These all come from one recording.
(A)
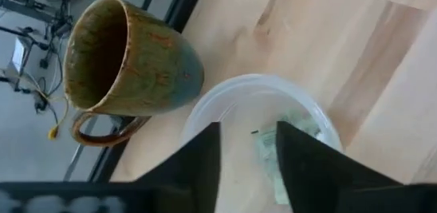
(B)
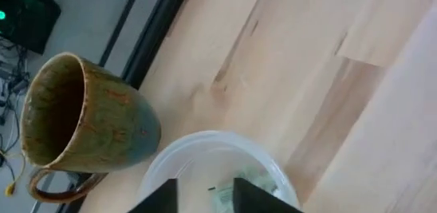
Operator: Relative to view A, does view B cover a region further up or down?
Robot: Up.
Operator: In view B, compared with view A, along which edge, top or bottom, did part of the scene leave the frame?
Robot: Bottom.
